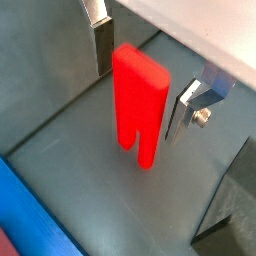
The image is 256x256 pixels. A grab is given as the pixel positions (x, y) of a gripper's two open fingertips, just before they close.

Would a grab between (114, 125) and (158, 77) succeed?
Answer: Yes

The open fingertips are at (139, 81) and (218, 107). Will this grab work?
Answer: No

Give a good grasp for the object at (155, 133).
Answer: [[104, 86], [176, 116]]

